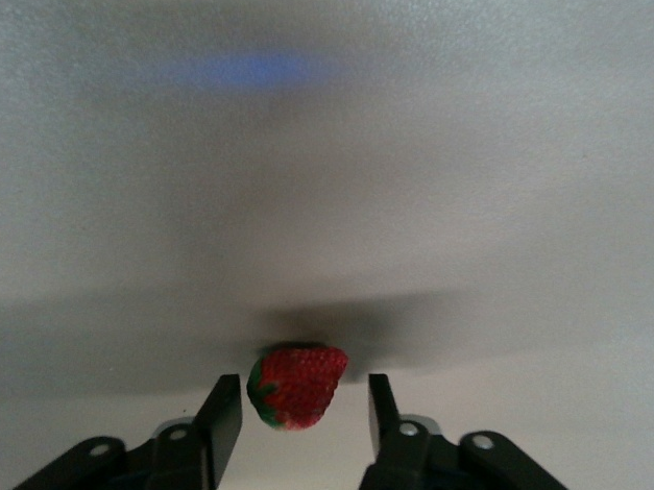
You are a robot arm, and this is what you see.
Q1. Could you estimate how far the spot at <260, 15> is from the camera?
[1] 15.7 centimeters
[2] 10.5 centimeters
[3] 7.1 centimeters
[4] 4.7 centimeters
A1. 2

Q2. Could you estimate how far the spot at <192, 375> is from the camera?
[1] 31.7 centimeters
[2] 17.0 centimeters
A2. 2

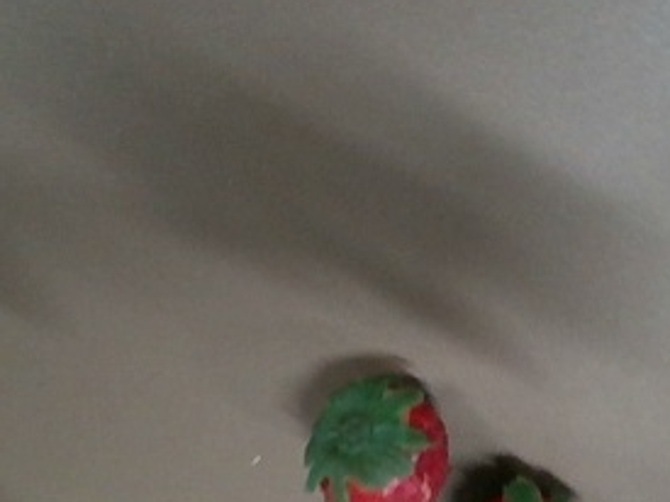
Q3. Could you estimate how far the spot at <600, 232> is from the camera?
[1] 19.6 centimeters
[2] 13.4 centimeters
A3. 1

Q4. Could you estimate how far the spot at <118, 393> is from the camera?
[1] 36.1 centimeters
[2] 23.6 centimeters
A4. 2

